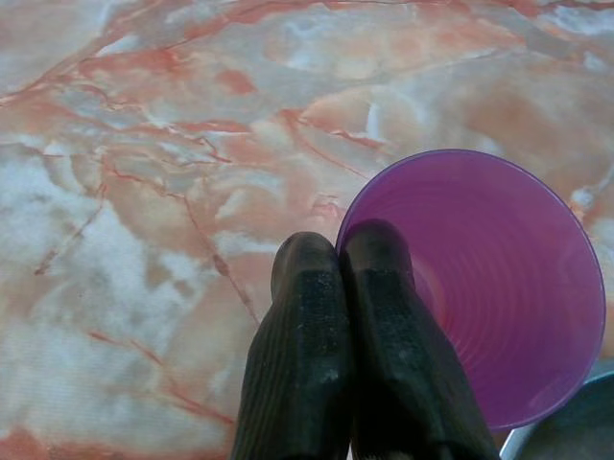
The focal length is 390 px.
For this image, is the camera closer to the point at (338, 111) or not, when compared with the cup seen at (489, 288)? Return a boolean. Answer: False
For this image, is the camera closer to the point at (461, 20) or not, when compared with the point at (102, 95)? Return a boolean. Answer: False
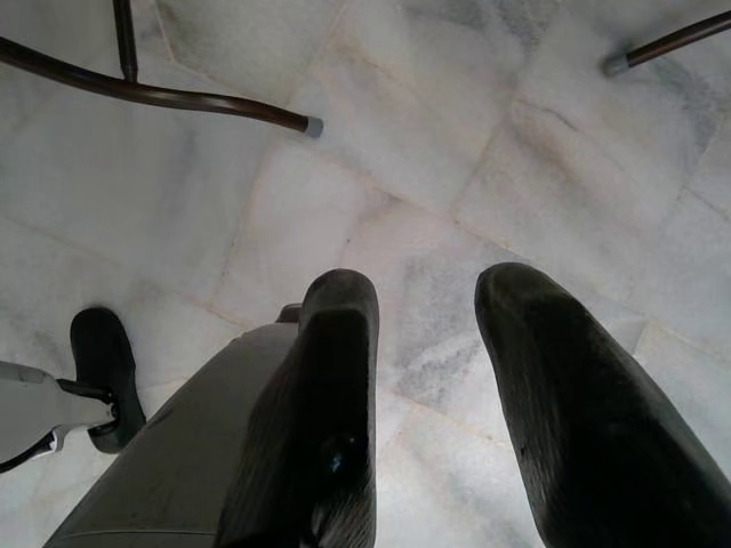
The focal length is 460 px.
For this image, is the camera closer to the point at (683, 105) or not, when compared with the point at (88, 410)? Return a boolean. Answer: False
